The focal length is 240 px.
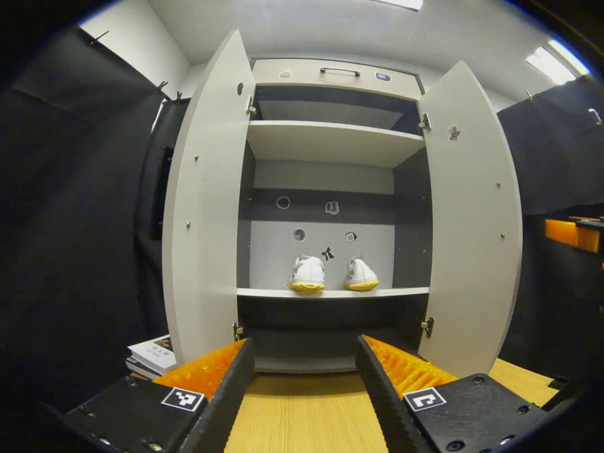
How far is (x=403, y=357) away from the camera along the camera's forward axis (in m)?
0.102

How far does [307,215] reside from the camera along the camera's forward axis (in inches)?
27.81

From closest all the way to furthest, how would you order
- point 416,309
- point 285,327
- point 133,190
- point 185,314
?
point 185,314 < point 416,309 < point 285,327 < point 133,190

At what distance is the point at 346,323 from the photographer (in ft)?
2.171

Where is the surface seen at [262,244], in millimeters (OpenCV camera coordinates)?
(-119, 62, 700)

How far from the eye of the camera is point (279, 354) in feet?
1.560

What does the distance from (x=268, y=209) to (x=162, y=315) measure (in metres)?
0.725

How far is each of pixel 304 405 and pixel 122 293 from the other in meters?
0.797

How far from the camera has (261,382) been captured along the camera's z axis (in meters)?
0.491

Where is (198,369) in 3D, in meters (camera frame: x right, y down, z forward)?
(-0.056, 0.083, 0.091)

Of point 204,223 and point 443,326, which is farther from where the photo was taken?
point 443,326

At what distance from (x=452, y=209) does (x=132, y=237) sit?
1098 mm

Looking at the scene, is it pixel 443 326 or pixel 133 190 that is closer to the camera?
pixel 443 326

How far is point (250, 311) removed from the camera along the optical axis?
2.149ft

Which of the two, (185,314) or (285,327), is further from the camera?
(285,327)

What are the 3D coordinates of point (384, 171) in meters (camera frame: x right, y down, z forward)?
(0.270, -0.212, 0.721)

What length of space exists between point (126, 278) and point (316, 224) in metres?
0.790

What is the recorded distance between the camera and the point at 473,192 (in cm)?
34.1

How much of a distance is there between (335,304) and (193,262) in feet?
1.687

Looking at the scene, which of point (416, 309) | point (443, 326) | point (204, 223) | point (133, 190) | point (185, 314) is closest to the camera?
point (185, 314)

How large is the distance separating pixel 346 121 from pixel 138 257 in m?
1.016

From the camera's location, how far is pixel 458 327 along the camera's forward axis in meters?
0.324

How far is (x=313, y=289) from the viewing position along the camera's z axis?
0.415m
